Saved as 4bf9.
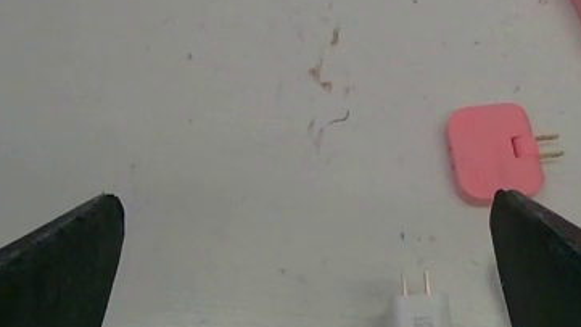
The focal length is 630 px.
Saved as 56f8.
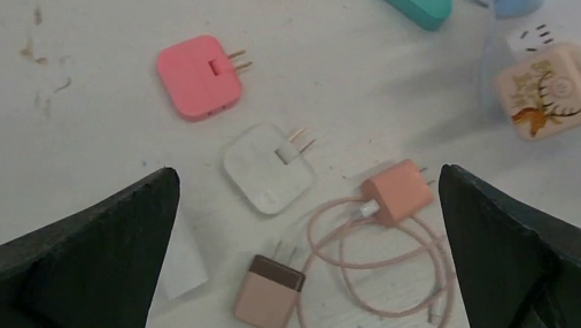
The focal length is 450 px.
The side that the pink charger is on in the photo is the left.
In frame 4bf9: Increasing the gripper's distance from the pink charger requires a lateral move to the left.
